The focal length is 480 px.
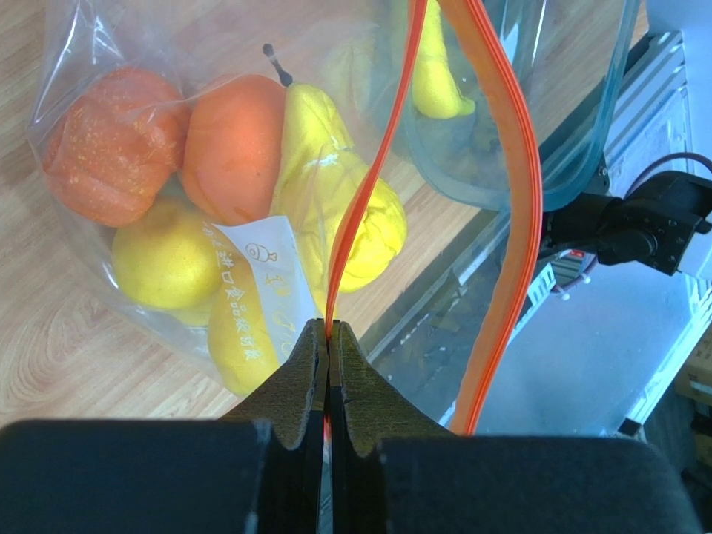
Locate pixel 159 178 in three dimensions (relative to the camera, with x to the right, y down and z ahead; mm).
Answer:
(-95, -43, 227)

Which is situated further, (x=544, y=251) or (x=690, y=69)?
(x=690, y=69)

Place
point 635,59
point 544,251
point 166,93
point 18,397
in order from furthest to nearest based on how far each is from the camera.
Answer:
point 635,59 → point 544,251 → point 18,397 → point 166,93

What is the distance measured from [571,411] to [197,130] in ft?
2.22

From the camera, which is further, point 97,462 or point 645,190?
point 645,190

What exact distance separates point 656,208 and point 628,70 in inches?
10.67

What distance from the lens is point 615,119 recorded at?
59.1 centimetres

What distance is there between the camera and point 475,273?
1.642ft

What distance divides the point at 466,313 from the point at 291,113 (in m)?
0.34

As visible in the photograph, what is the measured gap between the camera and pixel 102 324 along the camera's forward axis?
0.29m

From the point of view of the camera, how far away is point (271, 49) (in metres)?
0.32

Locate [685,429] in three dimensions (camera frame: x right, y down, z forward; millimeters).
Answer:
(2441, 1203, 3655)

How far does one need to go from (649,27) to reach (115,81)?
67.8cm

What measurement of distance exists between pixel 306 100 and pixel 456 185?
6.17 inches

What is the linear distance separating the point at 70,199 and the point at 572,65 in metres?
0.50

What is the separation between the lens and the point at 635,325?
0.76 meters

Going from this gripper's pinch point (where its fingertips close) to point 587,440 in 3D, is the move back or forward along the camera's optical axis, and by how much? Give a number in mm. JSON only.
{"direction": "back", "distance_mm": 115}

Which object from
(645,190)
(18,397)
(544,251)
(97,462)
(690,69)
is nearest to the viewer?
(97,462)

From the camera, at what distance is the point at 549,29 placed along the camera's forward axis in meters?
0.48

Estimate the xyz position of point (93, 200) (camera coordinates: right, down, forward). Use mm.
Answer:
(-125, -32, 222)

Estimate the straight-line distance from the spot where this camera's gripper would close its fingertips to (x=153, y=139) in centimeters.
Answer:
13.8

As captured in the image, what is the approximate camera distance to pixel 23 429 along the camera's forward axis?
32mm

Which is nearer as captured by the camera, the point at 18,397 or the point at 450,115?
the point at 18,397

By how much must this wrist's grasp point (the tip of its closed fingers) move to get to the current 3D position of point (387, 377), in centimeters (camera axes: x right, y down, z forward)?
(3.8, 8.5, 31.0)

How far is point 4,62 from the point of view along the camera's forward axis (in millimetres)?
236

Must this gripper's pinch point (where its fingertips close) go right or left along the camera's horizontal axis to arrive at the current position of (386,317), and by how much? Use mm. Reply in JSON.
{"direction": "right", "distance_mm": 36}

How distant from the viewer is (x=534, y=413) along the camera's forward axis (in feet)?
2.10
